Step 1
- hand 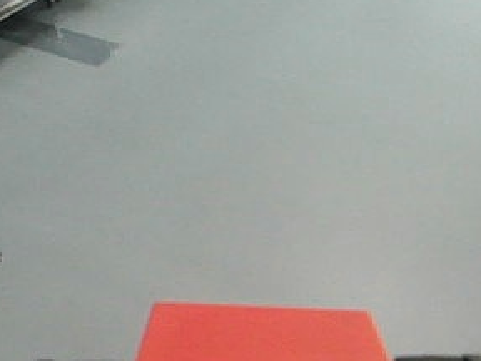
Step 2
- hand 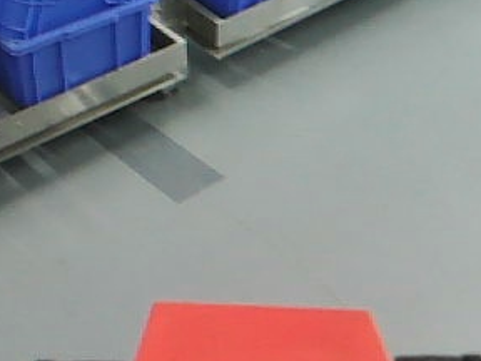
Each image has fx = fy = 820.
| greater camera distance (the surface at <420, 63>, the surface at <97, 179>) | the surface at <420, 63> |
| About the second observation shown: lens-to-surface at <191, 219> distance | 175 cm |
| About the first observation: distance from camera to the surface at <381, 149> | 181 cm |
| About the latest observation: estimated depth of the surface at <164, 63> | 185 cm |
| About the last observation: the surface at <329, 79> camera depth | 215 cm |
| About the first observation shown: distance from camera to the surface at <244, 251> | 154 cm |
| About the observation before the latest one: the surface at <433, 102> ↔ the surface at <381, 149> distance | 23 cm |
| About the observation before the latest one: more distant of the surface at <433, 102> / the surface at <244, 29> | the surface at <244, 29> |
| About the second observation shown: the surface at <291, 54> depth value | 222 cm |
